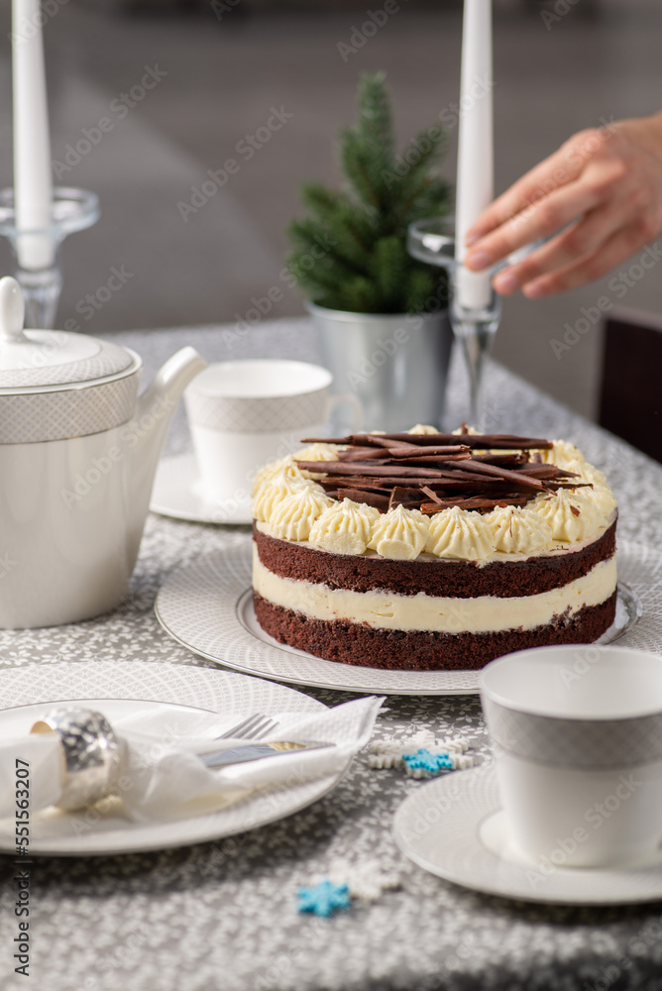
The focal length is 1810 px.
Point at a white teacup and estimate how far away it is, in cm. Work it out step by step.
Pixel: (252, 422)
Edges: (198, 494), (305, 363)
Span in the image = sqrt((305 - 198)^2 + (494 - 363)^2) = 169 px
Physical span ≈ 11.8 cm
Depth = focal length * physical span / span in the image = 1810 * 11.8 / 169 = 126.4 cm
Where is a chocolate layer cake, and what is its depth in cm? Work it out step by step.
Pixel: (434, 549)
Edges: (256, 552), (612, 546)
Span in the image = sqrt((612 - 256)^2 + (552 - 546)^2) = 356 px
Physical span ≈ 20.4 cm
Depth = focal length * physical span / span in the image = 1810 * 20.4 / 356 = 103.7 cm
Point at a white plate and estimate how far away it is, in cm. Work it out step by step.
Pixel: (247, 648)
Edges: (164, 628), (659, 624)
Span in the image = sqrt((659 - 164)^2 + (628 - 624)^2) = 495 px
Physical span ≈ 29.1 cm
Depth = focal length * physical span / span in the image = 1810 * 29.1 / 495 = 106.4 cm
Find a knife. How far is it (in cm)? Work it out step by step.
Pixel: (259, 751)
Edges: (200, 759), (334, 743)
Span in the image = sqrt((334 - 200)^2 + (759 - 743)^2) = 135 px
Physical span ≈ 6.6 cm
Depth = focal length * physical span / span in the image = 1810 * 6.6 / 135 = 88.5 cm
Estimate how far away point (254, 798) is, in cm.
87.0
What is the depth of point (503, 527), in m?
1.018
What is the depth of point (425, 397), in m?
1.443
